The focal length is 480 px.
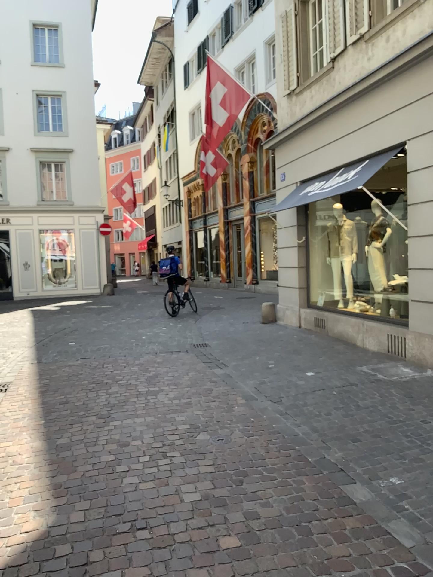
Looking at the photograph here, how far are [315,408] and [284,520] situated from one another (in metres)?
2.03

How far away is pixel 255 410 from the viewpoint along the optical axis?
15.6 feet

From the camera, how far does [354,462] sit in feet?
11.7

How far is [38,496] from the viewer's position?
3158mm

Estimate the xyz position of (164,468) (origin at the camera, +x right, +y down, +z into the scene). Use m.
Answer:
(-0.38, 1.31, 3.47)

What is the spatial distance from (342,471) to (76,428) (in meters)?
2.36

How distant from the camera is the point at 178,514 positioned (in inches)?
113

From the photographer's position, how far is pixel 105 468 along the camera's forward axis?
3496 millimetres

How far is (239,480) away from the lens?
3297 millimetres

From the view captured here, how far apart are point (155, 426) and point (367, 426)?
1.88m

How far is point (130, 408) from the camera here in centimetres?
491

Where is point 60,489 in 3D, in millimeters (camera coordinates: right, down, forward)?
(-1046, 1353, 3225)

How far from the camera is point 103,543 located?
8.57ft

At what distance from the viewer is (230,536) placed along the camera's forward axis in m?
2.64

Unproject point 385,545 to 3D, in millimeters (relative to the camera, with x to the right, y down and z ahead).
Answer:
(895, 1377, 2568)
